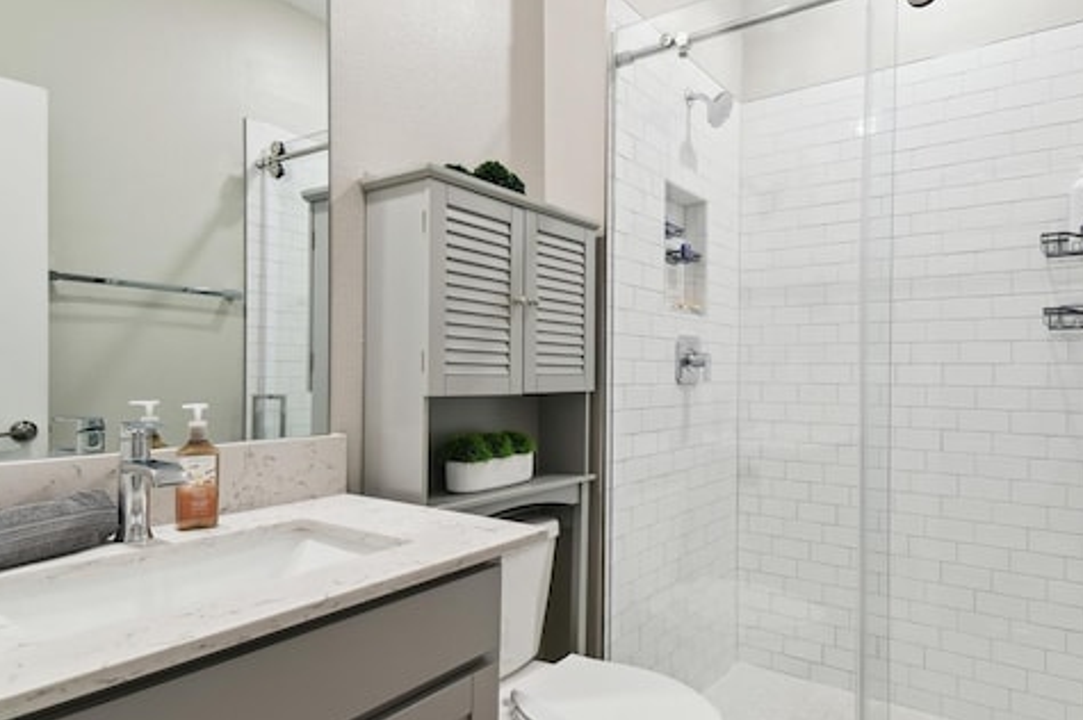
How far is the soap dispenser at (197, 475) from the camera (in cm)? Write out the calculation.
Edge pixels: (197, 402), (197, 529)
Actual size ≈ 22.8 cm
Size in pixels = 529 - 402 = 127 px
Focal length ≈ 680 px
Depth = focal length × actual size / size in pixels = 680 × 22.8 / 127 = 122.1 cm
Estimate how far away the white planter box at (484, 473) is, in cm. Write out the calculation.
Edge pixels: (445, 479), (533, 469)
Actual size ≈ 22.5 cm
Size in pixels = √((533 - 445)² + (479 - 469)²) = 89 px
Depth = focal length × actual size / size in pixels = 680 × 22.5 / 89 = 171.9 cm
